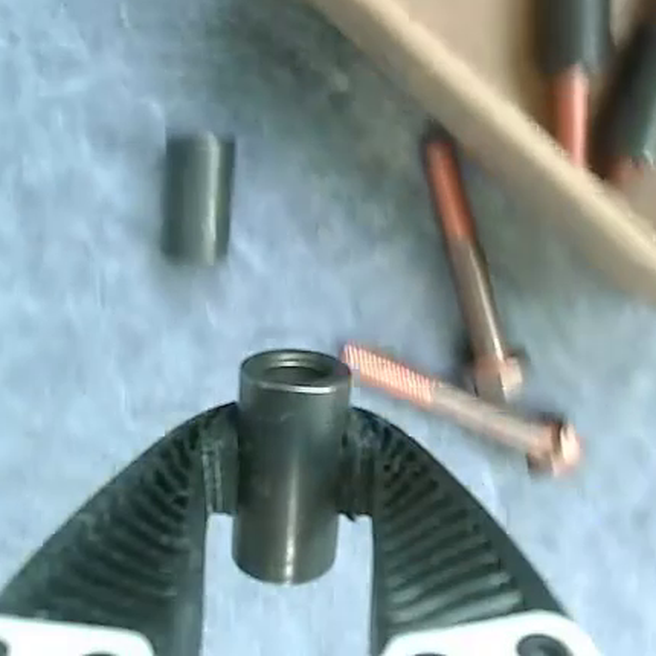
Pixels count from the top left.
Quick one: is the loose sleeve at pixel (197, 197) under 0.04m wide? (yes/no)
yes
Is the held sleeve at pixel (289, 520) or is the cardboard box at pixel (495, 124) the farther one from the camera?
the cardboard box
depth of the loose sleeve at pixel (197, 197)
17.6cm
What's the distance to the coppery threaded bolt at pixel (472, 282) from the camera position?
18.9cm
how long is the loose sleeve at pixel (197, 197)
3.3cm
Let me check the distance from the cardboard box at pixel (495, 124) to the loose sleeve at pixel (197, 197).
7.7cm
